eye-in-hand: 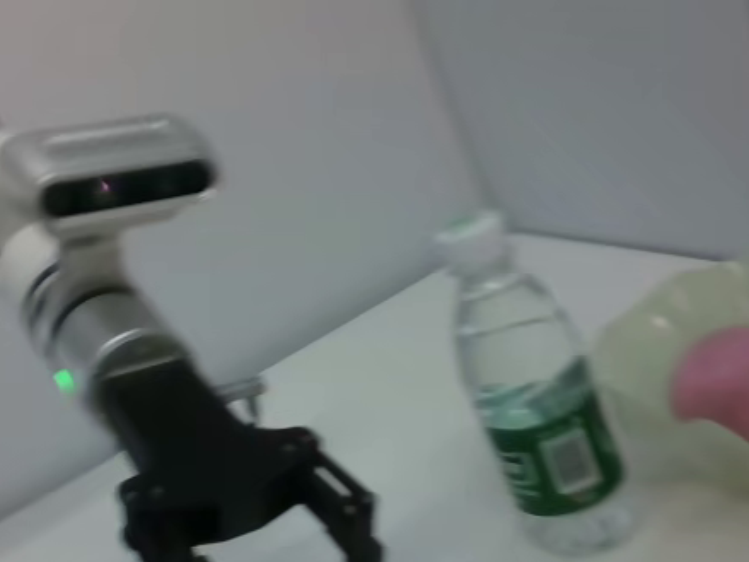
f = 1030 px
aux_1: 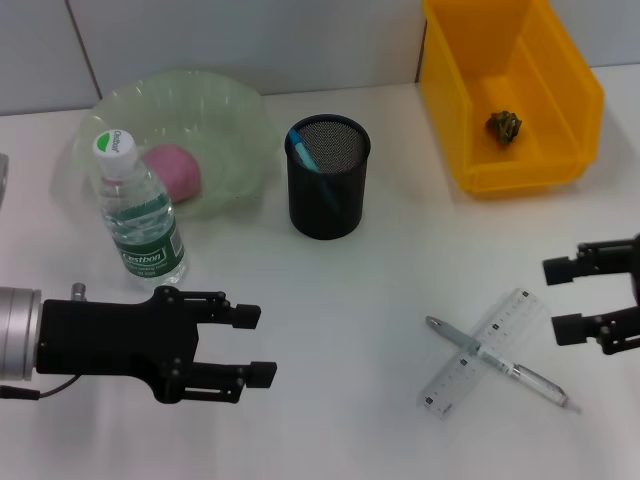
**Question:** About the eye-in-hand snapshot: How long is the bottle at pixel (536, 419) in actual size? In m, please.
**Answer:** 0.179

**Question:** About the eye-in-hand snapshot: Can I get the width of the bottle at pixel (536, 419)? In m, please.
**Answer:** 0.059

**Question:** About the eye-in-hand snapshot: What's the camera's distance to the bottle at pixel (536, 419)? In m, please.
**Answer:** 0.490

